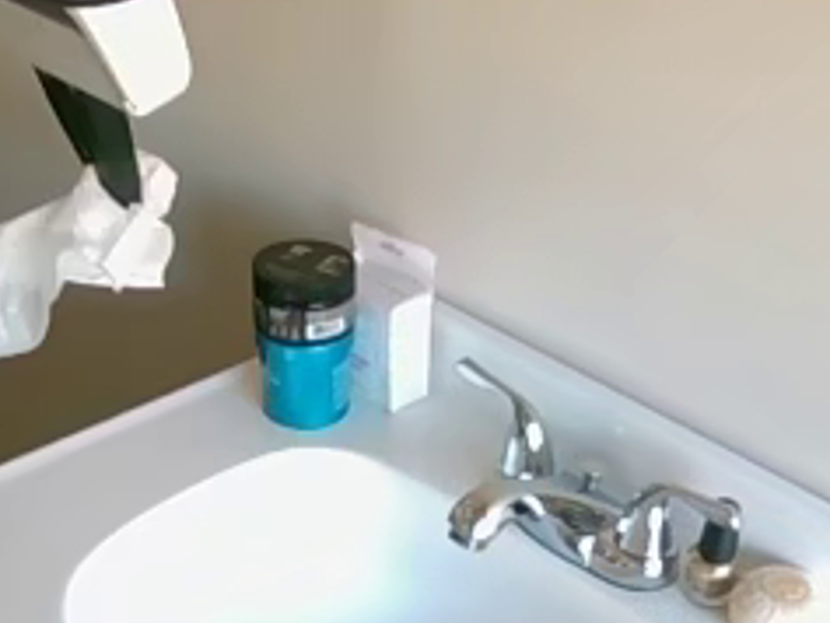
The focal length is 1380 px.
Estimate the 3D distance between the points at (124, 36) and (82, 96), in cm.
9.5
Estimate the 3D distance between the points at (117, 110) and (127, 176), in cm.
4.5
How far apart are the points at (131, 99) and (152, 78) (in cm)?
1.5
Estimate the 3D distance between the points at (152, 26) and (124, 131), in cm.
12.1
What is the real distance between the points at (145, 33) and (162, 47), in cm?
1.2
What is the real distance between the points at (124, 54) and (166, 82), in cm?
2.8
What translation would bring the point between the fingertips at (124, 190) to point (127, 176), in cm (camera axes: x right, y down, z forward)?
0.5, -0.5, -1.5
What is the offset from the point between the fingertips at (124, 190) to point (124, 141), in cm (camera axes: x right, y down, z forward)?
0.7, -2.2, -3.1
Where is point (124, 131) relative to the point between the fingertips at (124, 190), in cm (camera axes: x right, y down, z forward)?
0.7, -2.7, -3.6
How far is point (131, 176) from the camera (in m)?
0.802
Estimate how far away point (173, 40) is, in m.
0.677
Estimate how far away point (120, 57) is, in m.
0.662
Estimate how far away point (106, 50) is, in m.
0.657
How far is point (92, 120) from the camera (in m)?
0.759
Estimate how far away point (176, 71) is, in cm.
68.5
